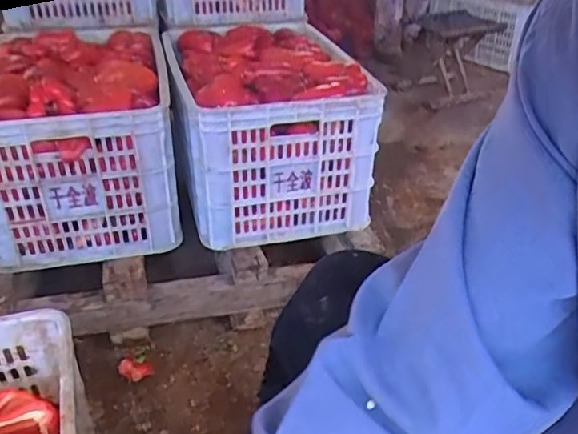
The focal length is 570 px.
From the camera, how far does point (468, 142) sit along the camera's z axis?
1908 mm

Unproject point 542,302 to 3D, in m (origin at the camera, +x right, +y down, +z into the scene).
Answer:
(0.125, 0.042, 0.278)

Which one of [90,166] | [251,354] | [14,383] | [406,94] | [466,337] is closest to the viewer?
[466,337]

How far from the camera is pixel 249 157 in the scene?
0.994m

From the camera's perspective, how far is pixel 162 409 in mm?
952

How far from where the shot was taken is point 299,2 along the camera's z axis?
4.591 ft

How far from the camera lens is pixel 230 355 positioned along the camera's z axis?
1.062 metres

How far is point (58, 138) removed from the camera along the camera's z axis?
0.888 meters

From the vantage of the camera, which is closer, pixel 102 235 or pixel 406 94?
pixel 102 235

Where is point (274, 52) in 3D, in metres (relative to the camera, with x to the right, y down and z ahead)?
(-0.031, -0.339, 1.167)

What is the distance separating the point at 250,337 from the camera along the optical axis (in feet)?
3.583

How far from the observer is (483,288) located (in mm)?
285

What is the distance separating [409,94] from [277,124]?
4.028ft

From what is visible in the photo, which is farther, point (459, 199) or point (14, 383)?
point (14, 383)

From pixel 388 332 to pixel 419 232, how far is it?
1.184 m

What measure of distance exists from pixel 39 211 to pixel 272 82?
0.464m

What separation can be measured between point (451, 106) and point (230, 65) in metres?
1.221

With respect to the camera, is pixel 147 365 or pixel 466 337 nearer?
pixel 466 337

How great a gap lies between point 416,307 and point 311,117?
0.716m

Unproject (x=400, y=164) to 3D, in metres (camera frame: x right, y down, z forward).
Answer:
(0.333, -0.156, 1.689)

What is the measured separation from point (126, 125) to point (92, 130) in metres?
0.055

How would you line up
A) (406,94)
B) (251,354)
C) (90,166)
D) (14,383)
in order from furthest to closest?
(406,94), (251,354), (90,166), (14,383)

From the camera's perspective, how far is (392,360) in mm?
310
